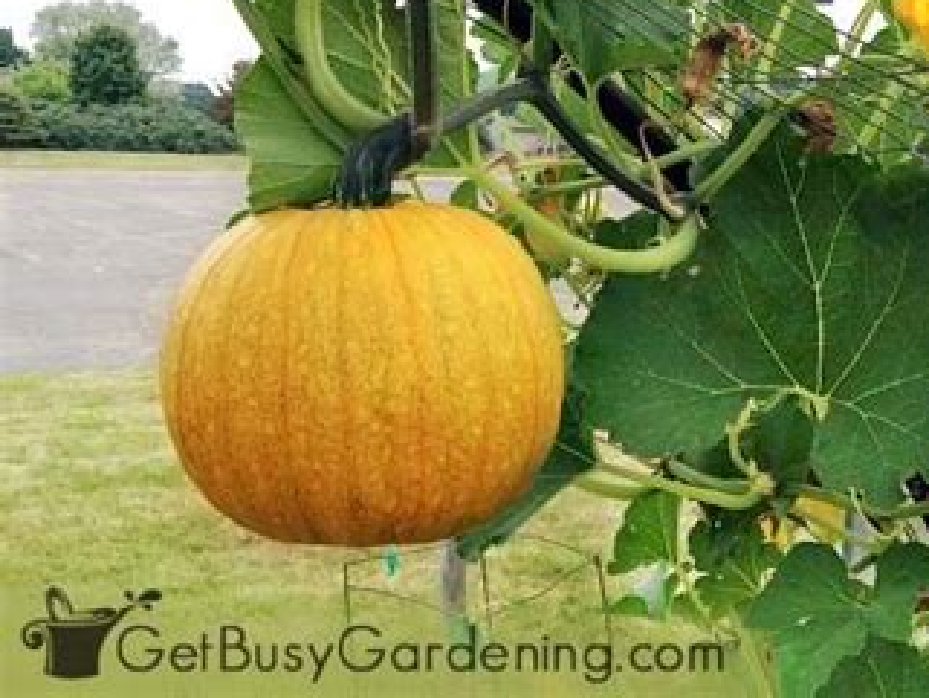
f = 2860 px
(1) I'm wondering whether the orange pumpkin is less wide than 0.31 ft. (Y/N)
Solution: N
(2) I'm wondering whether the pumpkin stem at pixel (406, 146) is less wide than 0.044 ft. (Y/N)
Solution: N
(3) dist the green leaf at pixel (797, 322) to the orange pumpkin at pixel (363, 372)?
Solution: Somewhere around 1.1 ft.
